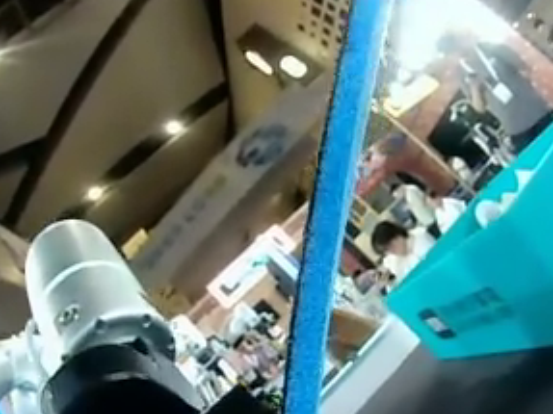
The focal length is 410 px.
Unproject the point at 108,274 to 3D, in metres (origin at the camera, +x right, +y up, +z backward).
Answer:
(-0.132, -0.048, -0.298)

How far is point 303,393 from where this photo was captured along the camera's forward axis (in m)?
0.058

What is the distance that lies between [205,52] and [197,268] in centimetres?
372.3

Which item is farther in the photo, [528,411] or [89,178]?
[89,178]

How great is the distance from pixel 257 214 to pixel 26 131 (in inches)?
158.61

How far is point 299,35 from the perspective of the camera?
657.9 cm

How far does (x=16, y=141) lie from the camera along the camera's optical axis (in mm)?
4720

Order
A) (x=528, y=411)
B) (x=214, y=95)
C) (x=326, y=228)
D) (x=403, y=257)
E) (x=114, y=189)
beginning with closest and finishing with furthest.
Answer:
(x=326, y=228) < (x=528, y=411) < (x=403, y=257) < (x=114, y=189) < (x=214, y=95)

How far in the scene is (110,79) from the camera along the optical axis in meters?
5.450

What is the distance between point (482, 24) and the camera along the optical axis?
466.3 cm

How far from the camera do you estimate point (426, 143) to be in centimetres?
642.5

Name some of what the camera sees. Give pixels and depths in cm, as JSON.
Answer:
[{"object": "insole", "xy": [340, 214], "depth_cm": 6.5}]

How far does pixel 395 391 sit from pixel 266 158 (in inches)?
251.09

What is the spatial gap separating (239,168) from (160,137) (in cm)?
151.3

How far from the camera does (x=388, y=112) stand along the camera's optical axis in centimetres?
633.2

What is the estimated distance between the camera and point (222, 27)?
644.3 cm

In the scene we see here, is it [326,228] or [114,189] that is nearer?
[326,228]

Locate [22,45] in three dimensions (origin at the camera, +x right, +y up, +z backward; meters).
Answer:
(-3.058, 2.178, -3.996)
